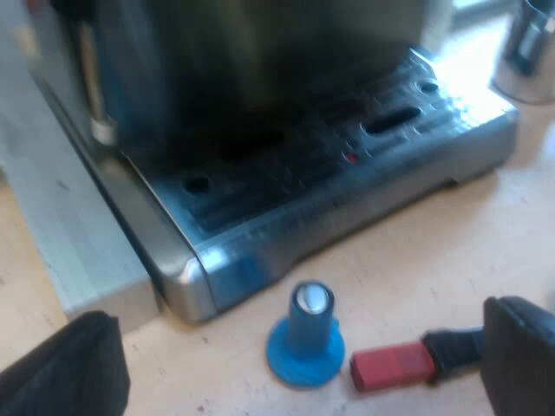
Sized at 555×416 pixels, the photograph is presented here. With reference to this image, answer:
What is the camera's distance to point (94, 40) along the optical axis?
32.0 cm

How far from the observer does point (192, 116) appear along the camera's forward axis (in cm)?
40.5

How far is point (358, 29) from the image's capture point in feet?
1.47

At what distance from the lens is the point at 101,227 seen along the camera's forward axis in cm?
34.5

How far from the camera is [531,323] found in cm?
10.0

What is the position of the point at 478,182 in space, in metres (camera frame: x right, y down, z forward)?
(0.167, -0.034, 0.456)

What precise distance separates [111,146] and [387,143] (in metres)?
0.20

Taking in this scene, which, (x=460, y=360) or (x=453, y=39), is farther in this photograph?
(x=453, y=39)

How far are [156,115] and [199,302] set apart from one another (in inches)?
5.69

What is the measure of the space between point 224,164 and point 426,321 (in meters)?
0.18

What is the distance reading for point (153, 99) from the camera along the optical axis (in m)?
0.38

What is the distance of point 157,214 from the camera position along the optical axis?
1.144 ft

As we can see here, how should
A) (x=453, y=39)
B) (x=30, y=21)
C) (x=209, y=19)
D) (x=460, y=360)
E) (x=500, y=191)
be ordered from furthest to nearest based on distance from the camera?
1. (x=453, y=39)
2. (x=500, y=191)
3. (x=30, y=21)
4. (x=209, y=19)
5. (x=460, y=360)

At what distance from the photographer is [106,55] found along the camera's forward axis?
333mm

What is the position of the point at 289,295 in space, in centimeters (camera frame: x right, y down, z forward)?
(0.3, 5.3, 37.4)

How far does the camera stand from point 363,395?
12.90 inches

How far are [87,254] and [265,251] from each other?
11.2 centimetres

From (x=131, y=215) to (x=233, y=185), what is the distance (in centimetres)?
7.1

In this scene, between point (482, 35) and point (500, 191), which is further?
point (482, 35)

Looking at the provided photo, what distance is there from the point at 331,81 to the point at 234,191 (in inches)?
5.94

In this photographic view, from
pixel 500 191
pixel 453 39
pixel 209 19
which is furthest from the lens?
pixel 453 39

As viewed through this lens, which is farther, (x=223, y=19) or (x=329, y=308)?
(x=223, y=19)

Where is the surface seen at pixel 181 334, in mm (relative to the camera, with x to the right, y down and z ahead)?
(-68, 75, 351)
